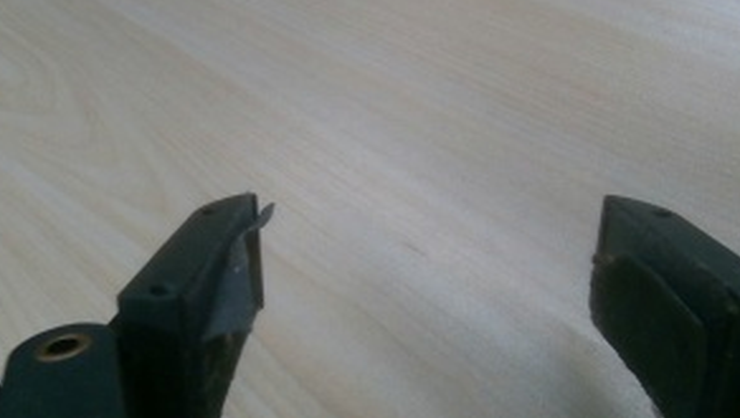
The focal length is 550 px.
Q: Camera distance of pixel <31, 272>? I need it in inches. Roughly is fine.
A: About 7in.
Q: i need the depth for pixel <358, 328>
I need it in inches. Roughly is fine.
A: About 5in.
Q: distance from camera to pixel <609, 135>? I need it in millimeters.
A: About 150mm.
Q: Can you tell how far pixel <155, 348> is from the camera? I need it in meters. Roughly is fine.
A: About 0.07m.
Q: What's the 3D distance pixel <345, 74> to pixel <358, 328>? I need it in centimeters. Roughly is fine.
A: About 9cm.
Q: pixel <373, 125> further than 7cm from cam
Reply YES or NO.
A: YES.
